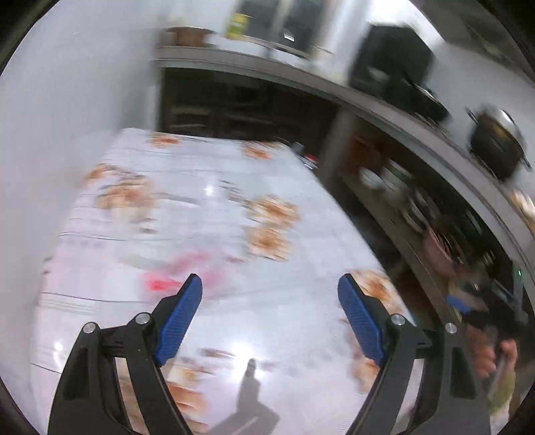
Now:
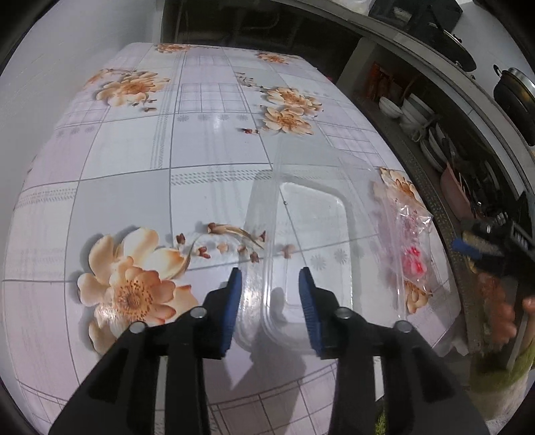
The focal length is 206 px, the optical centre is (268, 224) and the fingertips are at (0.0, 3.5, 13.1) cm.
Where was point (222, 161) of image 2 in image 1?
[214, 292]
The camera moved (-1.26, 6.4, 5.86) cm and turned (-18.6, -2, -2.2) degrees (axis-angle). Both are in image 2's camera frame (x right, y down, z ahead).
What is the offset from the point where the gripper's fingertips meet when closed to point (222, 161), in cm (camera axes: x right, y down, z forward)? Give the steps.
Match in image 1: (214, 292)
Lens distortion: too large to triangulate
Estimated depth ≈ 18.9 cm
Right of the camera ≈ -4.4 cm
Down from the camera ≈ -6.1 cm
Offset = (right, down, depth) - fingertips = (-4.4, -6.1, 18.9) - (0.0, 3.5, 13.1) = (-4.4, -9.6, 5.8) cm
Would closing now pinch that exact spot? no
